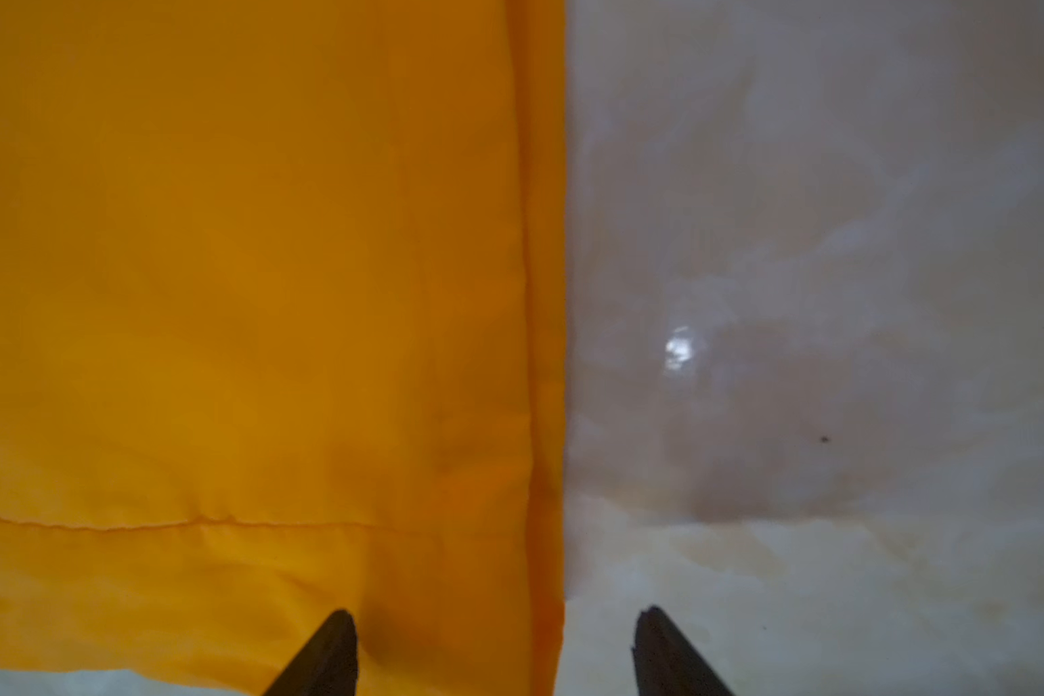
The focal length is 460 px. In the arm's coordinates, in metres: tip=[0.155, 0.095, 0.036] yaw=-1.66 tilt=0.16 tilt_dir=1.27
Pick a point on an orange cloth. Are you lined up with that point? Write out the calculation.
Orange cloth: pixel (205, 196)
Spot straight below the gripper: (501, 542)
Offset right in the image ≈ -0.055 m
Offset up in the image ≈ 0.078 m
Image right, in the arm's axes = (cos(yaw), sin(yaw)) = (cos(-1.66), sin(-1.66)) = (-0.089, -0.996)
Image up, in the arm's axes = (-sin(yaw), cos(yaw)) = (0.996, -0.089)
Move = offset right × image right + offset up × image up = -0.055 × (-0.089, -0.996) + 0.078 × (0.996, -0.089) = (0.083, 0.048) m
New position = tip + move = (0.155, 0.095) + (0.083, 0.048) = (0.238, 0.143) m
Length of the move = √(0.083² + 0.048²) = 0.096 m
Lined up (within 0.02 m)? 0.096 ≥ 0.02, so no
